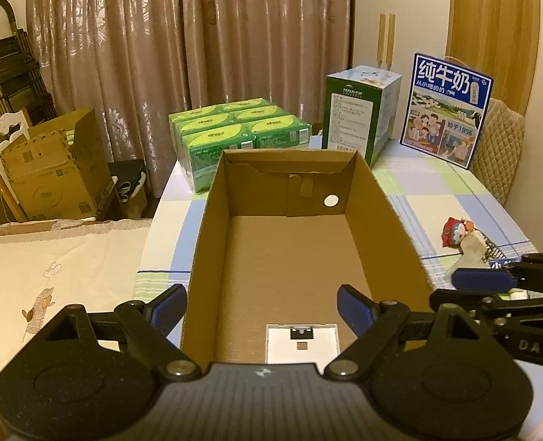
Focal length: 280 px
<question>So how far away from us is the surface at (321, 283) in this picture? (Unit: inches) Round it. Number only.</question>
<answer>15</answer>
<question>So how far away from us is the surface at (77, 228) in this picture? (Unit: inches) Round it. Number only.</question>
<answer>34</answer>
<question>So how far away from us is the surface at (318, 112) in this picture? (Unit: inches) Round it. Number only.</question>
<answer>59</answer>
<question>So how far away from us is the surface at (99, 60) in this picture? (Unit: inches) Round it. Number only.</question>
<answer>44</answer>
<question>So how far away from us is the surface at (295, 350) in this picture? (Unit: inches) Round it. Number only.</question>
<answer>12</answer>
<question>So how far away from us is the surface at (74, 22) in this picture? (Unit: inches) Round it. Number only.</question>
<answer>37</answer>
